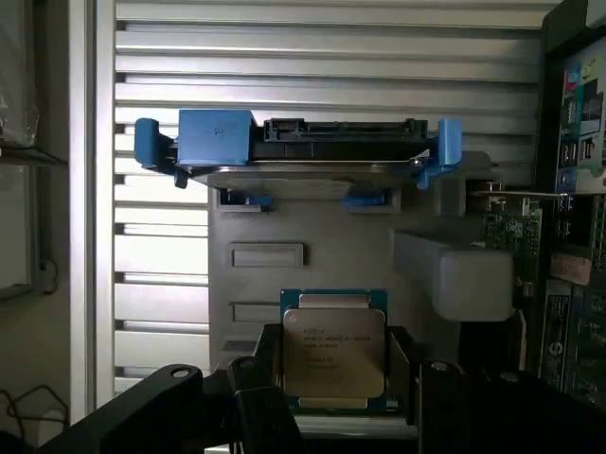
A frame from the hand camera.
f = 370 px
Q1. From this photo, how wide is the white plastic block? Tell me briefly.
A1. Something like 1.2 in.

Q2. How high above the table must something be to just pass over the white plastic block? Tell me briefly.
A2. It reaches 5.7 in.

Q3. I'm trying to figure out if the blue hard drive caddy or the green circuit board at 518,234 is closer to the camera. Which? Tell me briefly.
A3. The blue hard drive caddy is closer.

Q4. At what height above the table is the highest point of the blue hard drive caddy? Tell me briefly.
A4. It reaches 6.5 in.

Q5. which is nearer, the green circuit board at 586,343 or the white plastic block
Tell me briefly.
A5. That's the white plastic block.

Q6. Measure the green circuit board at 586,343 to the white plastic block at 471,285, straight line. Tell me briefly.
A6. Estimated: 7.1 in.

